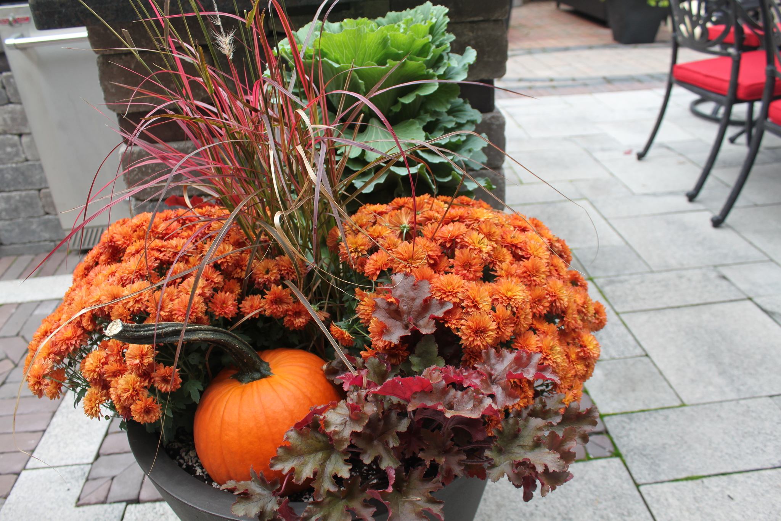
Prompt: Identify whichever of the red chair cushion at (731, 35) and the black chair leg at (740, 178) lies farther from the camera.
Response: In terms of distance to the camera, between the red chair cushion at (731, 35) and the black chair leg at (740, 178) the larger belongs to the red chair cushion.

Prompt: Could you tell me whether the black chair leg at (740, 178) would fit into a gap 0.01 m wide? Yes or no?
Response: No.

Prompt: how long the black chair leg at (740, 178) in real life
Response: Lengthwise, the black chair leg at (740, 178) comes in at around 0.41 m.

